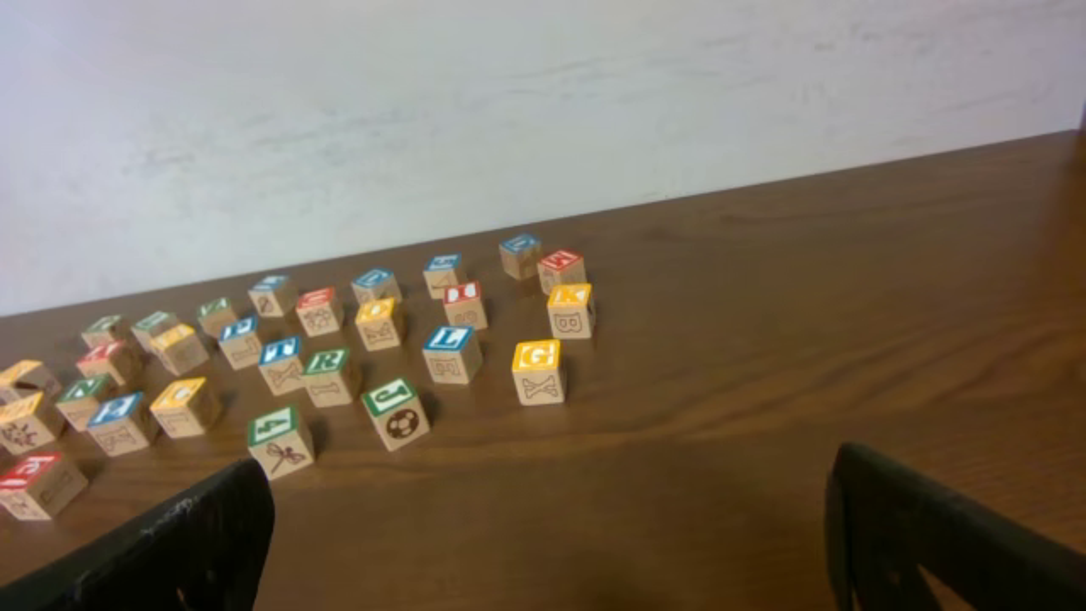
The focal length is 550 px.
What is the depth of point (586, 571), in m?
0.26
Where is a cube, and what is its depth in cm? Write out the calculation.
Location: (394, 406)
Edges: (384, 386), (412, 442)
Size in pixels = √((412 - 384)² + (442 - 386)²) = 63 px
Physical size ≈ 4.0 cm
Depth = focal length × physical size / size in pixels = 550 × 4.0 / 63 = 34.9 cm
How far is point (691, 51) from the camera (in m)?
0.53
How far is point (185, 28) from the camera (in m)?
0.52
